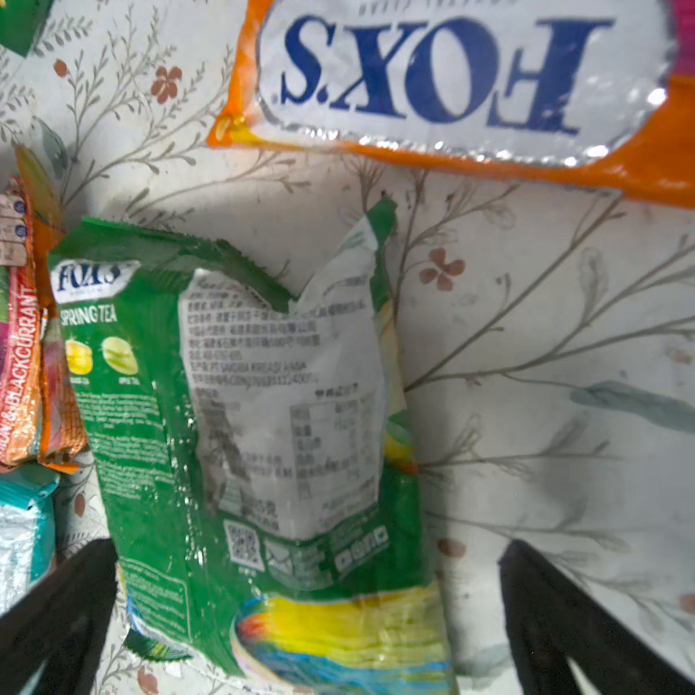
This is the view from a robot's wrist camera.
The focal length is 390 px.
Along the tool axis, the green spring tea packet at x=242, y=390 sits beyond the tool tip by 1.6 cm.
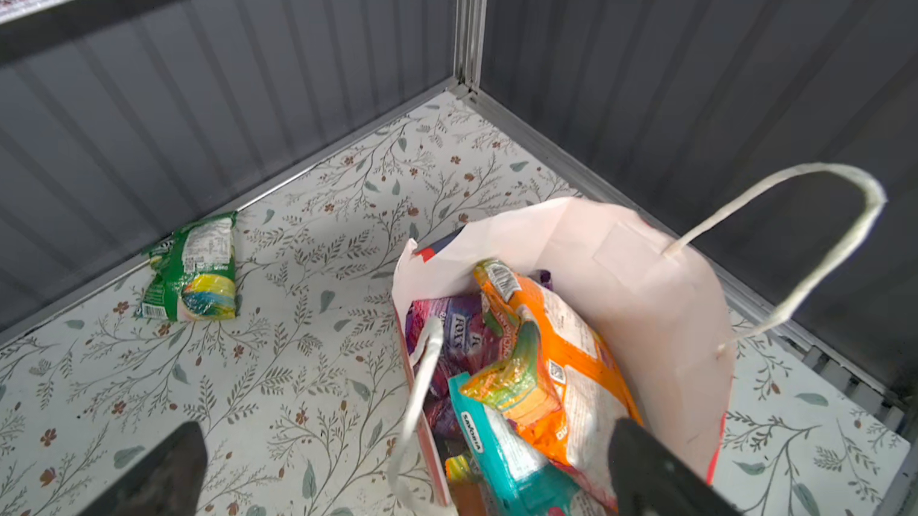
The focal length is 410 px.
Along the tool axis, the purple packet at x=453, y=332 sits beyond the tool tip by 16.2 cm.
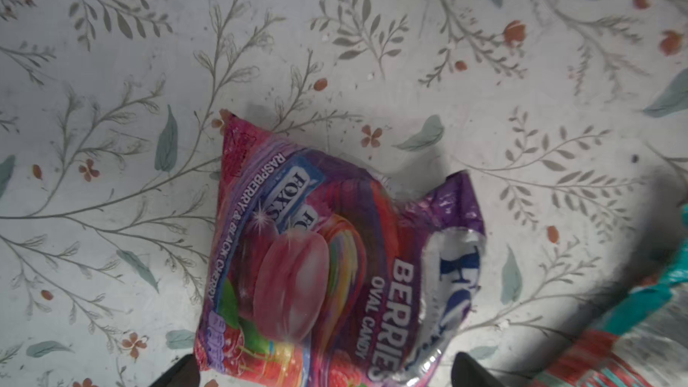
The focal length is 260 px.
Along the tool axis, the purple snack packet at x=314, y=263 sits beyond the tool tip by 2.2 cm.
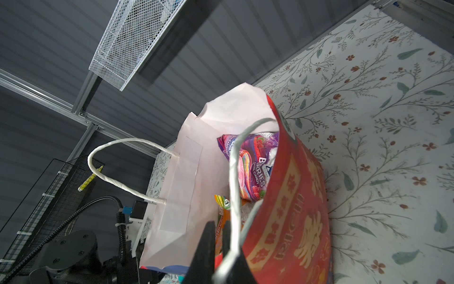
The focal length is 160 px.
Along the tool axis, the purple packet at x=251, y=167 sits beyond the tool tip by 13.1 cm.
